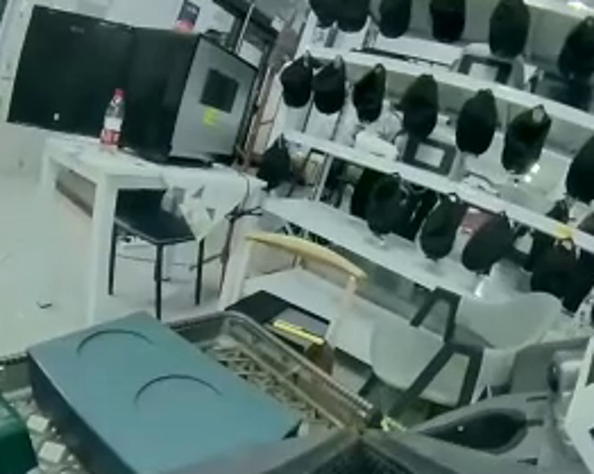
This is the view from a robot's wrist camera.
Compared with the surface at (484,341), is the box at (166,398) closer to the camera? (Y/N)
Y

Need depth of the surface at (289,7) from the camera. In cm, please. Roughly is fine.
Around 568 cm

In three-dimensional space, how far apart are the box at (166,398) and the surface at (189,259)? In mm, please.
Around 2066 mm

